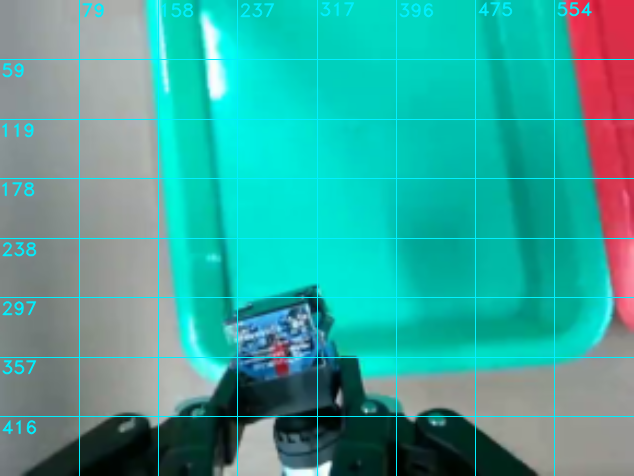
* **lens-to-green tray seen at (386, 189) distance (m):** 0.263
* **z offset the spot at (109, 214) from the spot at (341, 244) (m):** 0.046
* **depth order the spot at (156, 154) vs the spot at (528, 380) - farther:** spot at (156, 154)
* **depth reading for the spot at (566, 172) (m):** 0.217
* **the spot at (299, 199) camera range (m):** 0.277
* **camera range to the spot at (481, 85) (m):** 0.251
